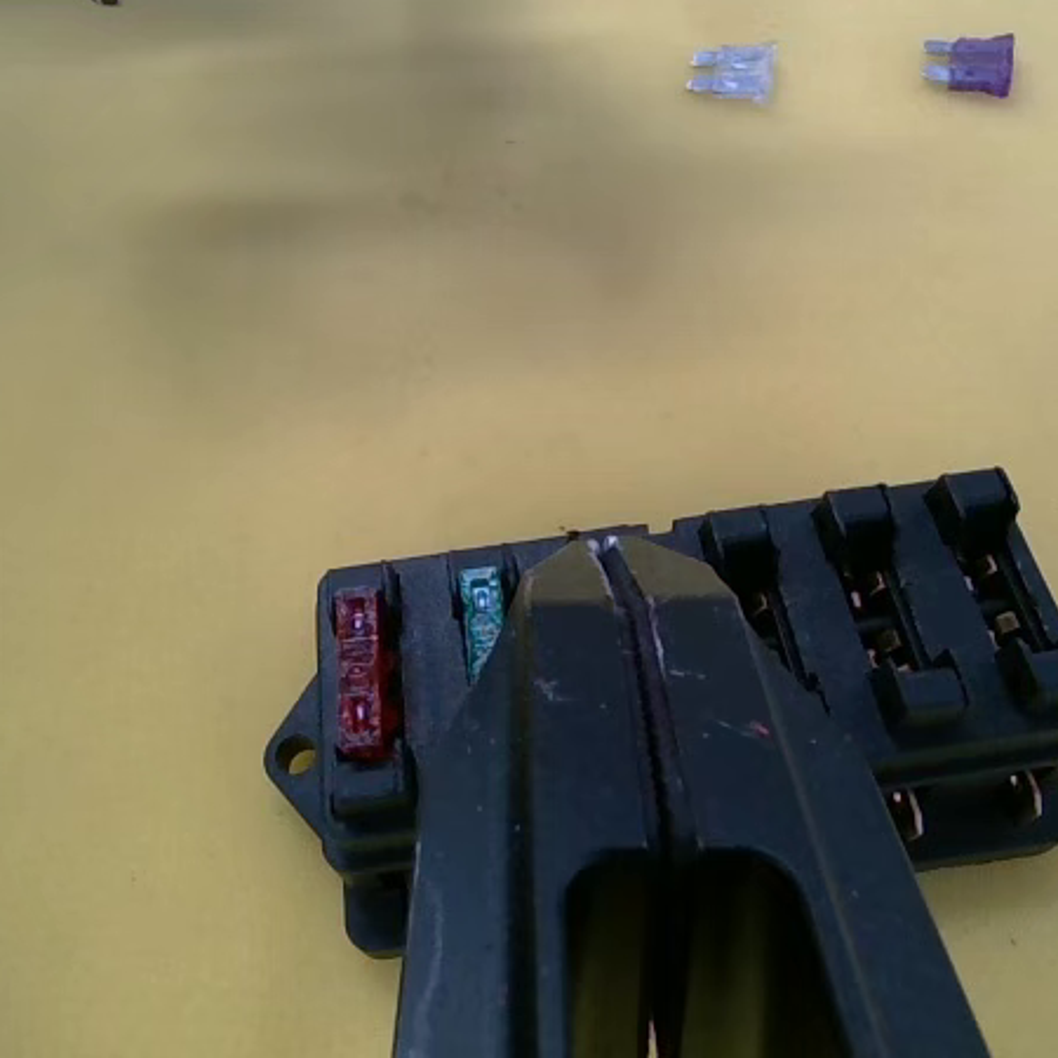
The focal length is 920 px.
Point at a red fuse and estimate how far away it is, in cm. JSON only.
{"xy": [365, 694], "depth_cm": 10.9}
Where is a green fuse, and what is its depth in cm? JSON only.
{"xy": [480, 586], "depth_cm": 11.8}
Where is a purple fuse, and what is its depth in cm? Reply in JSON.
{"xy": [976, 64], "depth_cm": 21.5}
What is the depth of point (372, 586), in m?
0.120
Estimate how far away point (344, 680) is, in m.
0.111
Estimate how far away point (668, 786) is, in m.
0.062
